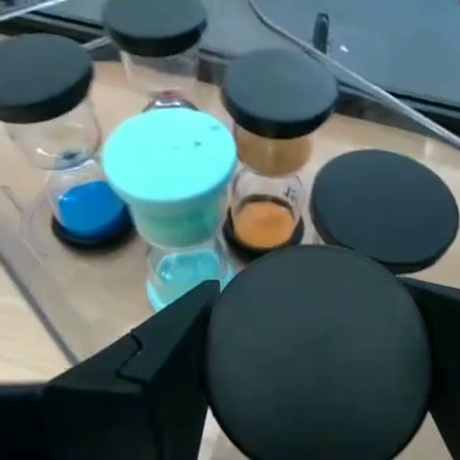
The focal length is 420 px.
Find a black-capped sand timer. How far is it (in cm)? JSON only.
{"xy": [27, 76], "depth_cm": 15.3}
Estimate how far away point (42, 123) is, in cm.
15.4
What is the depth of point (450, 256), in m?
0.24
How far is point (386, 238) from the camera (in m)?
0.12
